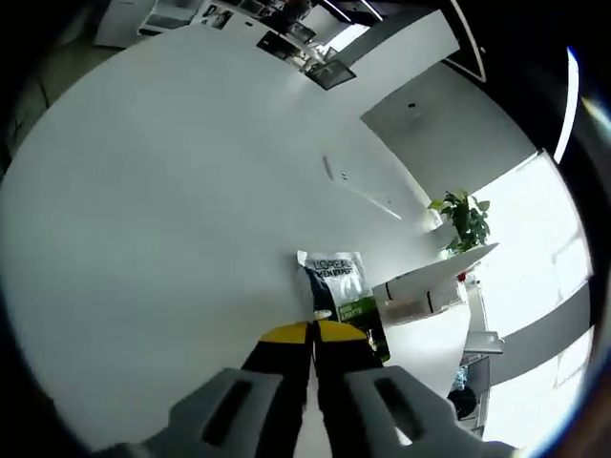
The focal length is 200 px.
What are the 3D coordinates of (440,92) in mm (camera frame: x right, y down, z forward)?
(1993, -2086, 2027)

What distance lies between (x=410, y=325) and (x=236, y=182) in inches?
14.27

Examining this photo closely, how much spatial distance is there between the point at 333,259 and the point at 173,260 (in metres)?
0.17

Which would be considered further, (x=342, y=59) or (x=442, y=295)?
(x=342, y=59)

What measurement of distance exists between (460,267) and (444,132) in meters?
2.89

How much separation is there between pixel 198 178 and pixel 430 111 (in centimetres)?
323.3

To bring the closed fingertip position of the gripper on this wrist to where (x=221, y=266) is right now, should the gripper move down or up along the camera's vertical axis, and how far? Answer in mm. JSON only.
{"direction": "up", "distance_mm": 22}

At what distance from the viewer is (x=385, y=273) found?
0.31 metres

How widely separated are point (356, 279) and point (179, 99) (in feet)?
1.04

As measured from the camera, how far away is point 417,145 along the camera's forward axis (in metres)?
2.35

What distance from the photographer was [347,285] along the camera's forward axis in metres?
0.22

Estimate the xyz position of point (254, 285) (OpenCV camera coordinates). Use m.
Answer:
(-0.044, 0.045, 0.153)

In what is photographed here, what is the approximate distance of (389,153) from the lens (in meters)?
0.95

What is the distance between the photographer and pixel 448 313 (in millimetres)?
552

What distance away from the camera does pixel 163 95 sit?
15.4 centimetres

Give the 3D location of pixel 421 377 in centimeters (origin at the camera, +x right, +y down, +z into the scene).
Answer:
(21.6, 28.5, 26.3)

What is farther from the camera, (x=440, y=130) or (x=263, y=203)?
(x=440, y=130)

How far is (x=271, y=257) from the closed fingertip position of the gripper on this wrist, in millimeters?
67

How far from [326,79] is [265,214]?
190.2 centimetres

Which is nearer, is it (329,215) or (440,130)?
(329,215)

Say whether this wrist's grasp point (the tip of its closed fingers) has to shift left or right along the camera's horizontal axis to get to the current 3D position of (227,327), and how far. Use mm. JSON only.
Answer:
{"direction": "left", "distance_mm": 55}

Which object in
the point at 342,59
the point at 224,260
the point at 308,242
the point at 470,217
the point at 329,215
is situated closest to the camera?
the point at 224,260

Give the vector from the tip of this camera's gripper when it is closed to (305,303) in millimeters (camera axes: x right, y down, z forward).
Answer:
(-1, 18, 53)

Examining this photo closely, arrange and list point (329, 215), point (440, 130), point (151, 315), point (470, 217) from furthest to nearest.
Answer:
1. point (440, 130)
2. point (470, 217)
3. point (329, 215)
4. point (151, 315)

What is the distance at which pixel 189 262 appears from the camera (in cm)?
12.4

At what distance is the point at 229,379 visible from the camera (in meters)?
0.05

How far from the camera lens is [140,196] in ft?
0.37
